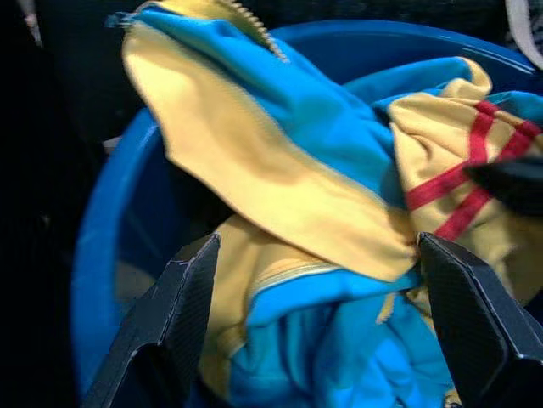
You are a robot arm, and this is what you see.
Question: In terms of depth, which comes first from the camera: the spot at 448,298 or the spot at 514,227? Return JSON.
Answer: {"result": "spot at 448,298"}

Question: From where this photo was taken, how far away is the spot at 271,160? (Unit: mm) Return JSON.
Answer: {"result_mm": 177}

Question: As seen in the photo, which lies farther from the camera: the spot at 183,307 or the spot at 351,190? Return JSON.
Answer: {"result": "spot at 351,190"}

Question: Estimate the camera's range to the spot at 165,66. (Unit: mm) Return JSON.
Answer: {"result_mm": 158}

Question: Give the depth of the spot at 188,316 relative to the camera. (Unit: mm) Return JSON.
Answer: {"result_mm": 78}

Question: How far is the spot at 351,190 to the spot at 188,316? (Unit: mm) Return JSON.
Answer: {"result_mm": 134}

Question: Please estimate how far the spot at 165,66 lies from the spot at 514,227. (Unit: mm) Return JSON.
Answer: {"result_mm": 203}

